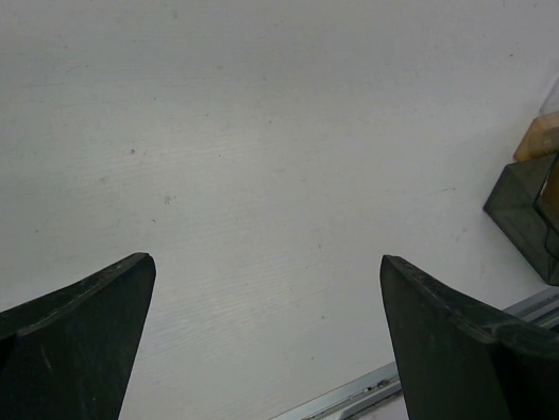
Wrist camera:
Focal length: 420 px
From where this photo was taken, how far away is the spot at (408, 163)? I'd estimate 43.8 centimetres.
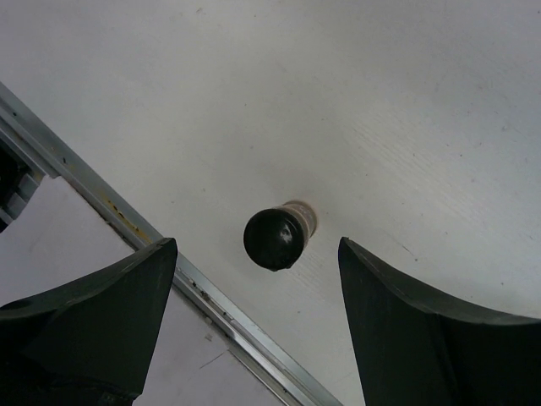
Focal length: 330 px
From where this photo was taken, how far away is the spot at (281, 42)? I'd estimate 30.8 centimetres.
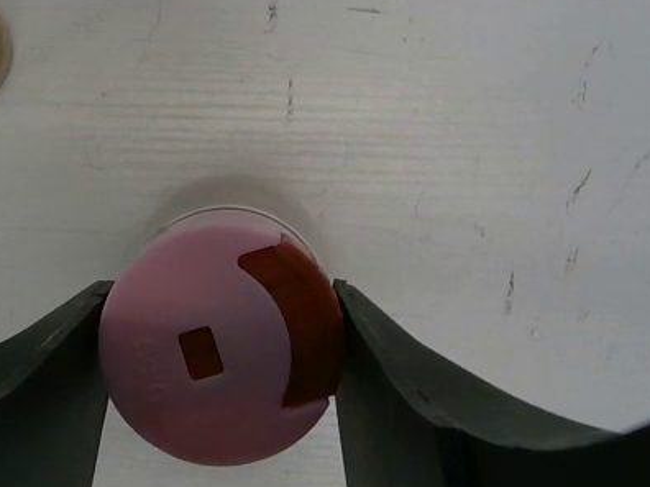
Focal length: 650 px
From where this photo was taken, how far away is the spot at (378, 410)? I'd estimate 10.2 centimetres.
